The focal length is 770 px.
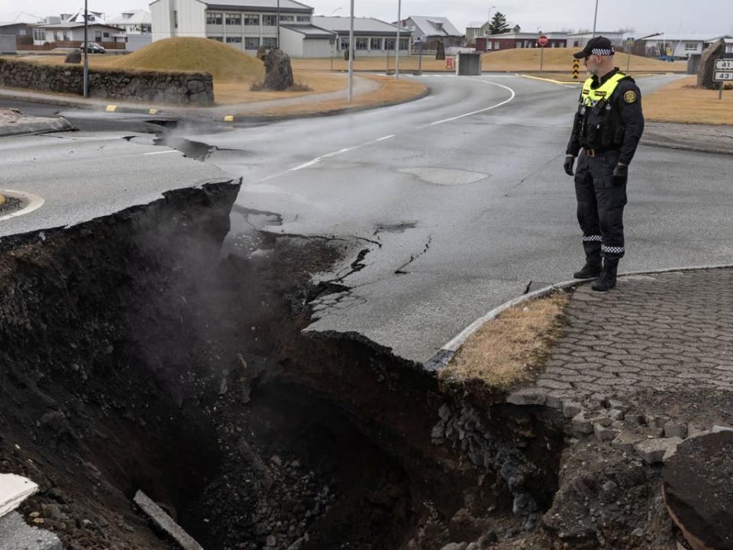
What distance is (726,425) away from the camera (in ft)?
13.1

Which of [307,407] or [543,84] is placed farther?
[543,84]

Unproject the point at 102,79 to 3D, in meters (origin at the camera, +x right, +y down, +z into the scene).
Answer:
(-8.41, -6.22, 24.25)

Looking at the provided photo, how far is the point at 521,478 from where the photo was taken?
4483 millimetres

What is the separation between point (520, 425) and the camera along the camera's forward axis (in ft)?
14.9

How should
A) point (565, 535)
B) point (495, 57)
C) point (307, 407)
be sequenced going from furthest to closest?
point (495, 57) → point (307, 407) → point (565, 535)

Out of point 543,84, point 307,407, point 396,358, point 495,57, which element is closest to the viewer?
point 396,358

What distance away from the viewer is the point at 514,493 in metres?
4.47

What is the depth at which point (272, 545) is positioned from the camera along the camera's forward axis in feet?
19.5

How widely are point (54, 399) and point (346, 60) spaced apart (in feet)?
218

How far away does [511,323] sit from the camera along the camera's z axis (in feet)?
18.4

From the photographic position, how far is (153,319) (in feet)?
23.5

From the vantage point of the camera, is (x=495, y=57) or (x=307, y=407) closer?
(x=307, y=407)

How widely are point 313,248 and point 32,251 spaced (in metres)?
3.09

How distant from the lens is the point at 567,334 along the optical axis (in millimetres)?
5457

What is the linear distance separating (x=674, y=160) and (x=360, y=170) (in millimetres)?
6540

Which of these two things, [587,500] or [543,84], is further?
[543,84]

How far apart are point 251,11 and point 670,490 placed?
7906 cm

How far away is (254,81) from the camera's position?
3228 cm

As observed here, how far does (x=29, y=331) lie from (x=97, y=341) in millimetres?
877

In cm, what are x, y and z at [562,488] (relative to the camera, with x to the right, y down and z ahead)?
(96, 105, 383)

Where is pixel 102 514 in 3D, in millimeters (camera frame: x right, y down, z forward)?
(-1255, 1139, 3620)

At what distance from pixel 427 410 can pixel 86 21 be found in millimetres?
21591
